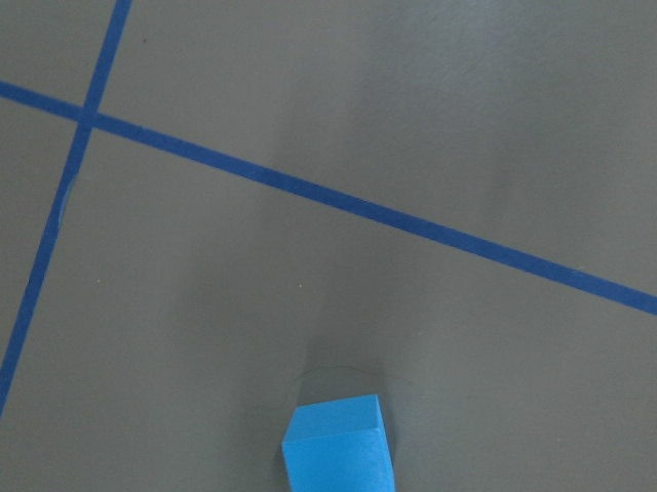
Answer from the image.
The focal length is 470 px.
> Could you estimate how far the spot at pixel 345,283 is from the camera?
11.3 inches
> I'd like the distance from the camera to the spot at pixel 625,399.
10.8 inches
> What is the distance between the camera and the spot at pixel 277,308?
11.4 inches
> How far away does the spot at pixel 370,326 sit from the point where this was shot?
11.3 inches
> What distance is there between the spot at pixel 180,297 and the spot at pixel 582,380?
9.7 inches
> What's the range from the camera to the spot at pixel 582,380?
10.9 inches
